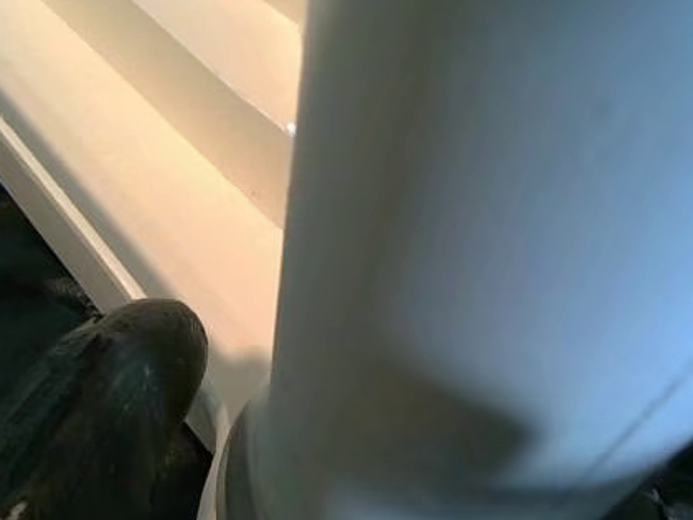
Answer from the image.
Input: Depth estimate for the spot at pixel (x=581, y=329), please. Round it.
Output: 5 cm
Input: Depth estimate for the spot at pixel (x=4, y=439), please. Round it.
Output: 6 cm
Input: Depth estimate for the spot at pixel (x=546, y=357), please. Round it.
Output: 5 cm
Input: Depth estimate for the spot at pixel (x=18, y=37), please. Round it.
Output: 19 cm
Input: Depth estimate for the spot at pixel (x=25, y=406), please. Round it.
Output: 7 cm
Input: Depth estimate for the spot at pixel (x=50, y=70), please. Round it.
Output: 18 cm
